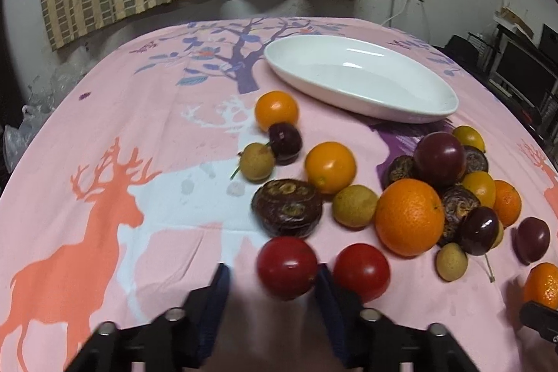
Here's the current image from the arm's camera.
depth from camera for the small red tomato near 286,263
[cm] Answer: Maybe 10.5 cm.
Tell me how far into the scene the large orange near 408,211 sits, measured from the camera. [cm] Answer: I'd estimate 11.0 cm.
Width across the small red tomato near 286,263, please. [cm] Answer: Maybe 2.9 cm.
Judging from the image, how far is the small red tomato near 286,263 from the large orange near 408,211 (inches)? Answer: approx 2.7 in
